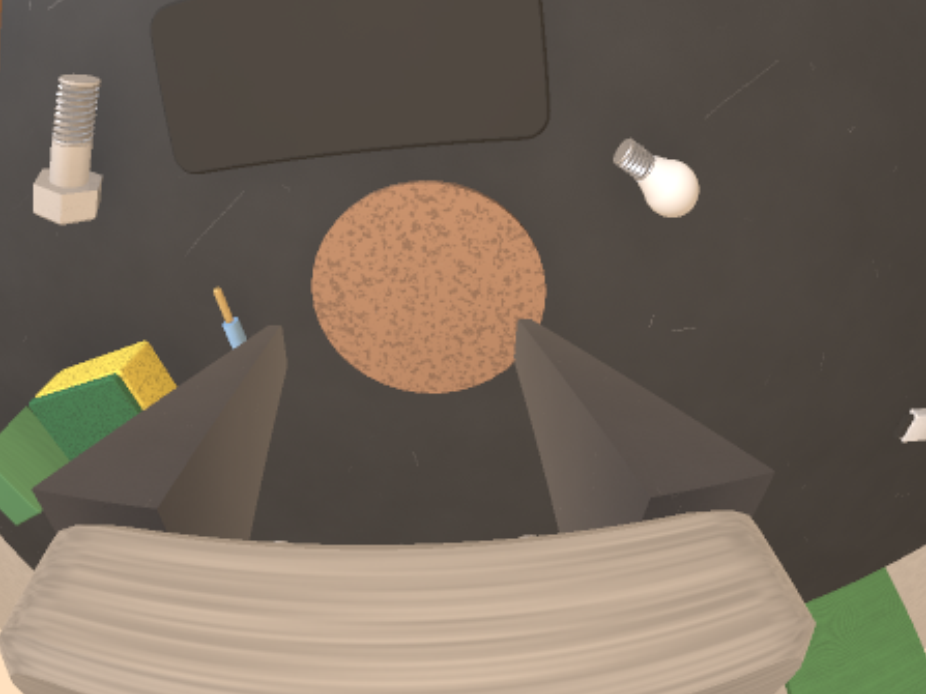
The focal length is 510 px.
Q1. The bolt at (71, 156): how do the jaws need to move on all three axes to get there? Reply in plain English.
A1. 14.1 centimeters to the left, 6.0 centimeters up and 4.9 centimeters forward in the hand's frame.

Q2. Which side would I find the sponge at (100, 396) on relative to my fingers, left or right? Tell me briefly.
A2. For the sponge at (100, 396), it's left.

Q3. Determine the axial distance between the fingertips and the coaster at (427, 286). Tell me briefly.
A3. About 5.3 centimeters, forward only.

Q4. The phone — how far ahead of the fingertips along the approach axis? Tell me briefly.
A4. I'd say 4.7 centimeters.

